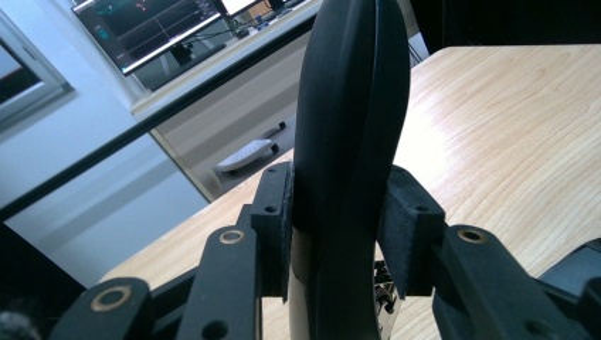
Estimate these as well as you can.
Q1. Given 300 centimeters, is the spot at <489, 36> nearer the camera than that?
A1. Yep

